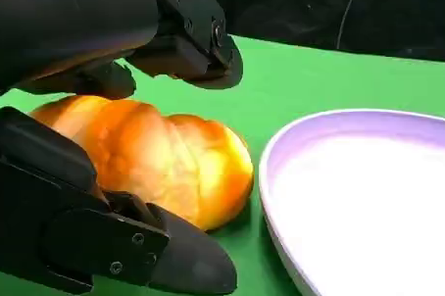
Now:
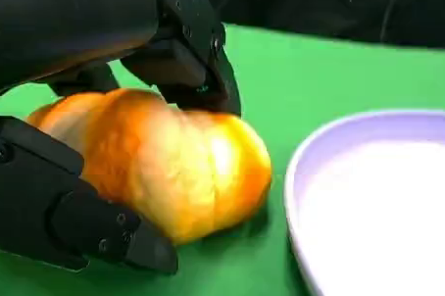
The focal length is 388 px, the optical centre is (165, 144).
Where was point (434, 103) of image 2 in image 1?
[387, 102]
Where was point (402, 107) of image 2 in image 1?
[359, 105]
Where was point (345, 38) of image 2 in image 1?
[305, 44]
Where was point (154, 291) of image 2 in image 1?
hidden
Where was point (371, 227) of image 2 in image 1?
[338, 208]
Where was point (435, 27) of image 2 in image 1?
[385, 35]
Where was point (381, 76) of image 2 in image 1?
[341, 78]
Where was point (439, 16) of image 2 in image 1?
[389, 25]
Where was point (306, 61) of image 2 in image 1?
[272, 63]
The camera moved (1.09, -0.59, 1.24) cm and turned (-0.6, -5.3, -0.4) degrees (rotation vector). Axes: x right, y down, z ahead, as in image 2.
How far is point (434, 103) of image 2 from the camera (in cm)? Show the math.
Match in image 1: (387, 102)
Lens distortion: small
Corrected for the turn = (387, 102) rotated by (0.6, 5.3, 0.4) degrees = (438, 97)
Shift in y = 97 − 103 = -6 px, too small to triangulate
Depth ≈ 27.7 cm
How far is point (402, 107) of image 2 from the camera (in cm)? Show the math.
Match in image 1: (359, 105)
Lens distortion: small
Corrected for the turn = (359, 105) rotated by (0.6, 5.3, 0.4) degrees = (407, 100)
Shift in y = 100 − 107 = -7 px, too small to triangulate
Depth ≈ 26.9 cm
